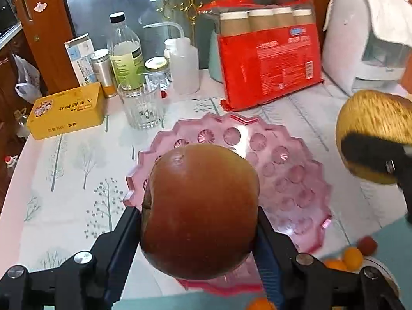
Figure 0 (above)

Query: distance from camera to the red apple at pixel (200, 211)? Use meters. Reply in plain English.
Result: Approximately 0.083 m.
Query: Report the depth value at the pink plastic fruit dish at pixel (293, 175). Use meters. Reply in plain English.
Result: About 0.340 m.
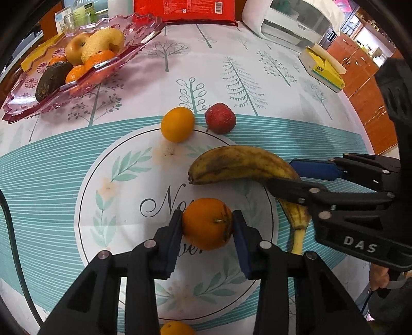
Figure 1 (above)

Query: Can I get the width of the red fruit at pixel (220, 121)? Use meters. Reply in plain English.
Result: About 0.032 m.
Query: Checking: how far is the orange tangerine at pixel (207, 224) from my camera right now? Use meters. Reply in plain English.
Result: That's 0.099 m.
